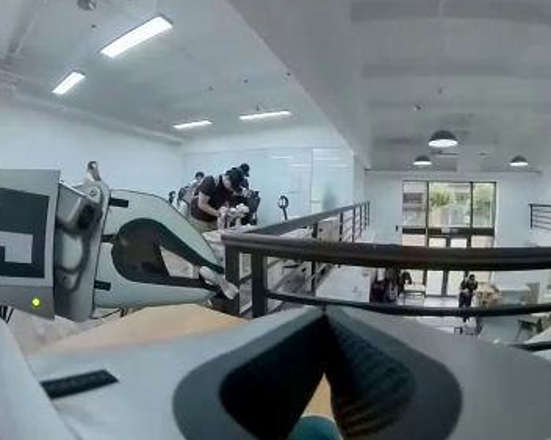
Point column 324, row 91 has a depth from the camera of 1.952 metres.
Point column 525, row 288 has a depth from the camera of 4.454 metres.
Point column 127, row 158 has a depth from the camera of 5.923 metres.
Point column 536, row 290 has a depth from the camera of 4.194 metres.
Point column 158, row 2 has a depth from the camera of 2.248 metres.
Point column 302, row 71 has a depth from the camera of 1.607 metres.
